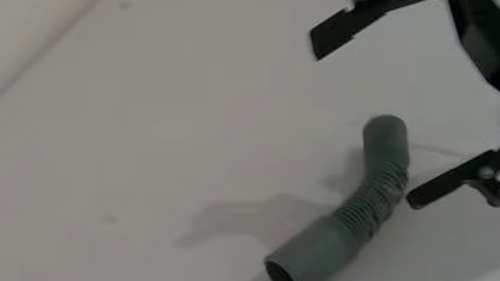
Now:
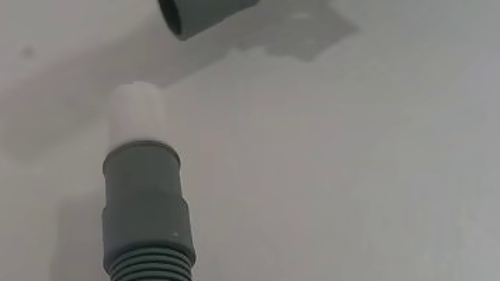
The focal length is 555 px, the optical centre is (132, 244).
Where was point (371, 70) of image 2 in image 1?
out of view
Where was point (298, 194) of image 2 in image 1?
out of view
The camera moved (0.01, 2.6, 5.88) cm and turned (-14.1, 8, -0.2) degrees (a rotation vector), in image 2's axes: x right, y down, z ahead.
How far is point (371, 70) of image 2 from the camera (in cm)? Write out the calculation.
Match in image 1: out of view, so can't triangulate
Depth by eye ≈ 22.8 cm
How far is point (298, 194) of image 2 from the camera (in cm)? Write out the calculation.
Match in image 1: out of view, so can't triangulate
Depth by eye ≈ 19.1 cm
